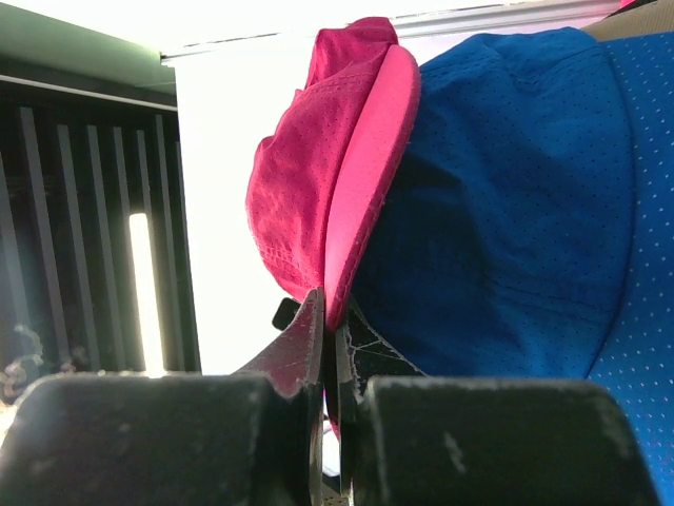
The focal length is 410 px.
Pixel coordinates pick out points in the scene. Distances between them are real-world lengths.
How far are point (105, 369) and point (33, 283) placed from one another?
0.681m

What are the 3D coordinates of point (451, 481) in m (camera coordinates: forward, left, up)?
(0.030, -0.008, -0.016)

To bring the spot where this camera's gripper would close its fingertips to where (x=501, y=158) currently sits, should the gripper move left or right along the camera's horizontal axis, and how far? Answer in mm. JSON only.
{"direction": "right", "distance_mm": 69}

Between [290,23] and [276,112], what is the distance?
182 mm

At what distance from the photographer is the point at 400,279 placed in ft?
0.592

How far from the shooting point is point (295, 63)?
2.875 ft

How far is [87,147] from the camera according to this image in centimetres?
240.4

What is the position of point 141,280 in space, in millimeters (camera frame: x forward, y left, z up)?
(2629, 1254, -171)

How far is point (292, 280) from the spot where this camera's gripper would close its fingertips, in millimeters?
40

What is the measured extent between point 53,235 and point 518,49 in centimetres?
280.6

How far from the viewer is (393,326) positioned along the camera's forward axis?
180 millimetres

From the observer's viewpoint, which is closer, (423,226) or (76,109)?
(423,226)

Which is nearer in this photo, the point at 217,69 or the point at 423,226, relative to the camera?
the point at 423,226

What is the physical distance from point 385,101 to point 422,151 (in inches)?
1.64

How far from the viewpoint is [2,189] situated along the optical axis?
2.134 metres

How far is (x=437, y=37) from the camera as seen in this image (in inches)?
29.70

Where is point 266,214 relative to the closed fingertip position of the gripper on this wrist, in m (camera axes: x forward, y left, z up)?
(0.040, 0.030, 0.035)

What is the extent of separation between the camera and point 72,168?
235.6 cm

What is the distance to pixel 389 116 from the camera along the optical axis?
13.0 cm

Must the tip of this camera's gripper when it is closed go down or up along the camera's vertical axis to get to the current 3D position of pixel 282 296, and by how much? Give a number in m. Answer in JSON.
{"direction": "down", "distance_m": 0.086}

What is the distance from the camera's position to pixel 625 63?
6.08 inches

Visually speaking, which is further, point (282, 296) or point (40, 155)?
point (40, 155)

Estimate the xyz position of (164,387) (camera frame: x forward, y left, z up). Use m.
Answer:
(0.034, 0.014, -0.011)

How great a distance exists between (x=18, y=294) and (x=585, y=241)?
8.828 ft

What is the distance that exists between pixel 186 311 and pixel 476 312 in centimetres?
318.9

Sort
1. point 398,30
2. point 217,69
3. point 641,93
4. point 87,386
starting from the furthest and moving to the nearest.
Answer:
1. point 217,69
2. point 398,30
3. point 641,93
4. point 87,386

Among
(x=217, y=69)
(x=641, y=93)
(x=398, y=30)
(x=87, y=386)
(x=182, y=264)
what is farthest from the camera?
(x=182, y=264)
